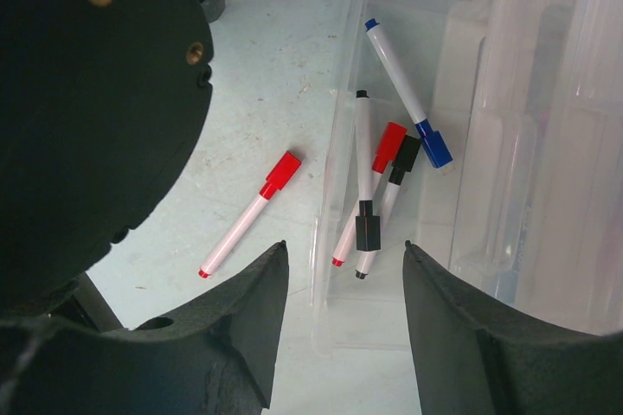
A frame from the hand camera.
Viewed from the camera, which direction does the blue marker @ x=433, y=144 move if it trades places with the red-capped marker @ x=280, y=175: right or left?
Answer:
Left.
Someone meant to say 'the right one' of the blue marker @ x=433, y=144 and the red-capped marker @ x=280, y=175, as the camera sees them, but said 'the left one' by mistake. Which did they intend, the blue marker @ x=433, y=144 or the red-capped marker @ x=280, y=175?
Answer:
The blue marker.
